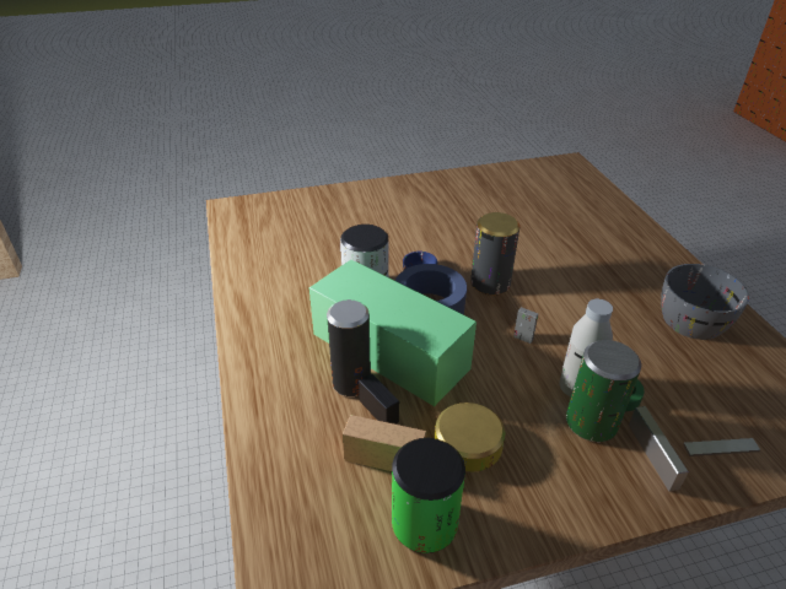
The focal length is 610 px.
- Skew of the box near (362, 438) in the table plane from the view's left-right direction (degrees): 15°
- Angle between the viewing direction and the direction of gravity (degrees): 51°
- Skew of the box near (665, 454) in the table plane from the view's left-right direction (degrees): 79°
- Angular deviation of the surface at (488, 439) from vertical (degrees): 90°
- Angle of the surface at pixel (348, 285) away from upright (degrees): 90°
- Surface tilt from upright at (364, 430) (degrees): 90°
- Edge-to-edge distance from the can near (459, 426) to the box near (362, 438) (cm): 1.6 centimeters
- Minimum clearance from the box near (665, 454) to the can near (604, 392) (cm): 1.4 centimeters
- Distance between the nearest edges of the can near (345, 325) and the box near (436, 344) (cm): 1.2 centimeters
